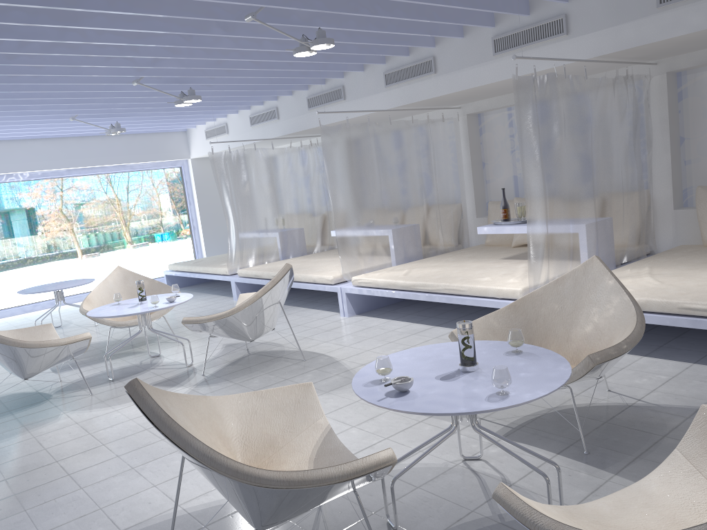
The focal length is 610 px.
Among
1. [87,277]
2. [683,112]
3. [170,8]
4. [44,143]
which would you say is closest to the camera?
[170,8]

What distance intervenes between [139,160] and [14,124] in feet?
8.10

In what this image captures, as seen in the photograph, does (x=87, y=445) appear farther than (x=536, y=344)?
Yes

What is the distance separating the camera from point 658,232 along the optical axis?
18.1 feet

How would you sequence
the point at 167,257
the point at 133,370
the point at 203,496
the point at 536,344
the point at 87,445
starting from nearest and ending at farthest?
the point at 203,496
the point at 536,344
the point at 87,445
the point at 133,370
the point at 167,257

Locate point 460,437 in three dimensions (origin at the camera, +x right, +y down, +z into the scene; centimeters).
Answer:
(48, 77, 275)

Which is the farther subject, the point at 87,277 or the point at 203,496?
the point at 87,277

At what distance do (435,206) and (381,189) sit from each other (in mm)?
794

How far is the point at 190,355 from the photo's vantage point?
496 cm

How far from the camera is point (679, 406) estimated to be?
304 cm

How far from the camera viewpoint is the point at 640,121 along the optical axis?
16.4ft

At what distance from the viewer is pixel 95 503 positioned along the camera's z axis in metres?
2.79

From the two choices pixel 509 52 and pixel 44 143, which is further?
pixel 44 143

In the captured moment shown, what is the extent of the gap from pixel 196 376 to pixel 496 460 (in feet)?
8.58

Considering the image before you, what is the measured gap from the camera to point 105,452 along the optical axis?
3.37m

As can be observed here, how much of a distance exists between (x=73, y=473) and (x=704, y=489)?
2.84 meters

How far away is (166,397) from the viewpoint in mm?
2154

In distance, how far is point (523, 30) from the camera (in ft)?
16.6

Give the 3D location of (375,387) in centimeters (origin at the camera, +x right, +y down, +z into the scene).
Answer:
(8, 46, 228)

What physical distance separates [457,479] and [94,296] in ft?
14.4

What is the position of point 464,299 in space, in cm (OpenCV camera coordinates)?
(86, 27, 476)

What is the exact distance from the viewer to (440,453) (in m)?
2.86

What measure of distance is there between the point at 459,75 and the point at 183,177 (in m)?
6.06
